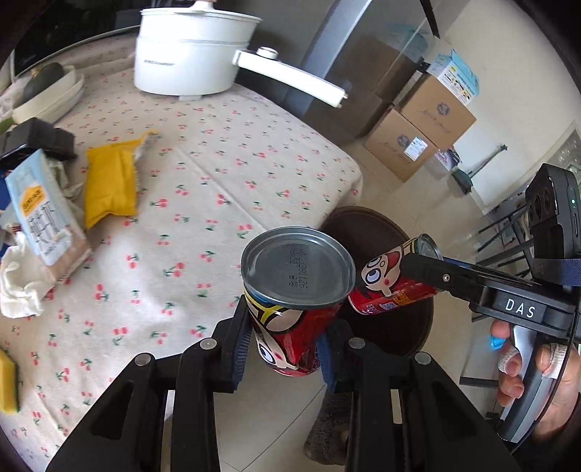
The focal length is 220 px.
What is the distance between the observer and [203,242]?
0.194 m

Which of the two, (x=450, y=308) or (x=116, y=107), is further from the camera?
(x=450, y=308)

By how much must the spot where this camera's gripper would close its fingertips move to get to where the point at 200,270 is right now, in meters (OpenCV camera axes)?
(-0.071, -0.013, 0.050)

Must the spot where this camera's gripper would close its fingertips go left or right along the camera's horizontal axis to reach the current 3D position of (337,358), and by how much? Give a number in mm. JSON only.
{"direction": "right", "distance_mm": 21}

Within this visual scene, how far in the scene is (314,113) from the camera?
52.3 cm

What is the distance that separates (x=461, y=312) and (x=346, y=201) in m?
1.062

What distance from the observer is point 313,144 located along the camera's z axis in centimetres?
35.8

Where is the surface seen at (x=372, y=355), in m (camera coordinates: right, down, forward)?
(0.033, 0.042, 0.071)

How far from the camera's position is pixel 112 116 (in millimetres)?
232

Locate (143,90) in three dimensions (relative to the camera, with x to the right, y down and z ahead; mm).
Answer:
(-269, -295, 286)

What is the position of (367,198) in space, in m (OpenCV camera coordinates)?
(0.368, -0.203, 0.916)

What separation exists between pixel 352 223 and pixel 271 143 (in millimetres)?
191

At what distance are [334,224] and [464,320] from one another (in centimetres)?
110.4

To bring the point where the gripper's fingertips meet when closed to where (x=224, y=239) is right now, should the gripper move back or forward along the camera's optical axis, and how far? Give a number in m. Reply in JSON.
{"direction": "forward", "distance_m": 0.074}

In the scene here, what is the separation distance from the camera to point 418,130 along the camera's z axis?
2.961ft

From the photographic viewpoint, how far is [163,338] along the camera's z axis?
14.3 centimetres

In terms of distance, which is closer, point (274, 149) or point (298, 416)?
point (274, 149)

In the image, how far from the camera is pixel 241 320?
98 mm

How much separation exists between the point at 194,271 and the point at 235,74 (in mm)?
398

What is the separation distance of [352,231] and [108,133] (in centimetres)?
43.8

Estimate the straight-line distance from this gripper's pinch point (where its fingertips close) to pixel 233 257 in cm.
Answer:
8.4

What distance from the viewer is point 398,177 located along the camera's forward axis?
45.57 inches

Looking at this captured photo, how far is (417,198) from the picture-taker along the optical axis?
1160 millimetres

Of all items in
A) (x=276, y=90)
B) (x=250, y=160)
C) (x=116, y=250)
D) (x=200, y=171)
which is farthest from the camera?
(x=276, y=90)

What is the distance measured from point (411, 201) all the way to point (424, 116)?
0.496 metres

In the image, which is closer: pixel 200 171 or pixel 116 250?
pixel 116 250

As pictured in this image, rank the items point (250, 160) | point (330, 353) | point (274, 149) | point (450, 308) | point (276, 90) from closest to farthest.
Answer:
point (330, 353)
point (250, 160)
point (274, 149)
point (276, 90)
point (450, 308)
